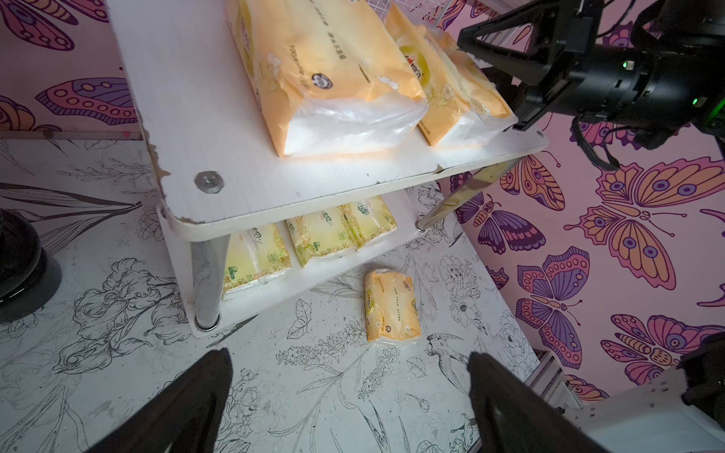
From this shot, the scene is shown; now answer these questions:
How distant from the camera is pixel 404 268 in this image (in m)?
0.60

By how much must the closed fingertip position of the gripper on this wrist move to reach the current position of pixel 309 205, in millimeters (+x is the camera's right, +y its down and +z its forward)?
(-24, -59, 47)

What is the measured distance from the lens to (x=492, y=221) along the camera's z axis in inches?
29.45

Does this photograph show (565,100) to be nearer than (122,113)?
Yes

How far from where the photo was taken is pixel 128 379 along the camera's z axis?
32.2cm

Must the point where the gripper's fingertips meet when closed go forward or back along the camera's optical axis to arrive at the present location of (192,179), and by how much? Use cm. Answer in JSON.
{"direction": "forward", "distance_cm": 2.0}

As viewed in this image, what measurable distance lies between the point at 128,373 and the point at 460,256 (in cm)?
71.1

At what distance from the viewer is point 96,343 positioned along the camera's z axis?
32.4cm

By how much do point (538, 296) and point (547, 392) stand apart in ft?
0.69

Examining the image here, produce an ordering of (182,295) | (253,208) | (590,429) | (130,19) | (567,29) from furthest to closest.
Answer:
(590,429) → (182,295) → (567,29) → (130,19) → (253,208)

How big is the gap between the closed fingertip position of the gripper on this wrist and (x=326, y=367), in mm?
379

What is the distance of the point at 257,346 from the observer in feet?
1.31

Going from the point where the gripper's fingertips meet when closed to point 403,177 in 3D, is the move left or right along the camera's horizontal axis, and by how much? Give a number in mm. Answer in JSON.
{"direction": "right", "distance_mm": 38}

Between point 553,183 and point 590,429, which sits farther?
point 553,183

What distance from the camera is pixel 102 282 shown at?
0.35 meters

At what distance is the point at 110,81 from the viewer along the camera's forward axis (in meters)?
0.41

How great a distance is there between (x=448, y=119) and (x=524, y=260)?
0.65 m

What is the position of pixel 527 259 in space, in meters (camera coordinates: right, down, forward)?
(0.478, 0.095, 0.688)

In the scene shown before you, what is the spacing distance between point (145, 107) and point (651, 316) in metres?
0.85

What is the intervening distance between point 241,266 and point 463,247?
0.62m

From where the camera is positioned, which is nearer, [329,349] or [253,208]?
[253,208]

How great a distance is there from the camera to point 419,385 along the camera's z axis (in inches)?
18.99

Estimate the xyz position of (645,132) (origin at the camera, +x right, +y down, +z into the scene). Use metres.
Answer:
(0.251, -0.071, 0.216)

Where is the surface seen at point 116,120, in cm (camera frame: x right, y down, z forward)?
(-42.9, -17.5, 46.3)

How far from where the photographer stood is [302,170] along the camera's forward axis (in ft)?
0.48

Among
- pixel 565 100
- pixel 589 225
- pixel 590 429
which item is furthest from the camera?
pixel 589 225

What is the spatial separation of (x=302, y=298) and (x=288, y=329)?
5.5 centimetres
